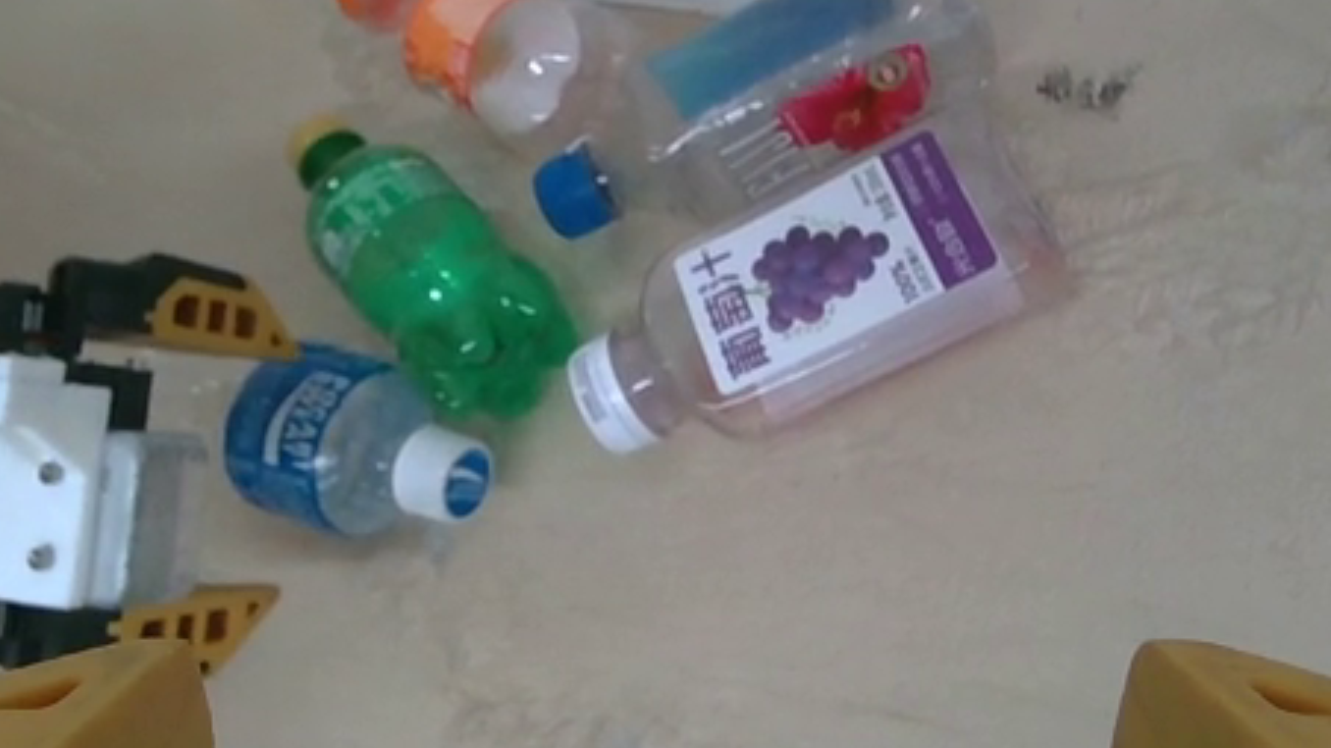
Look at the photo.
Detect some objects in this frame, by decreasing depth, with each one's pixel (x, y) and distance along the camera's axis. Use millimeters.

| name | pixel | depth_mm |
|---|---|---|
| clear bottle blue cap | [575, 198] | 414 |
| green plastic bottle | [469, 319] | 396 |
| grape juice bottle | [331, 440] | 396 |
| clear bottle white cap | [440, 472] | 390 |
| clear bottle white cap | [605, 407] | 376 |
| grape juice bottle | [923, 242] | 347 |

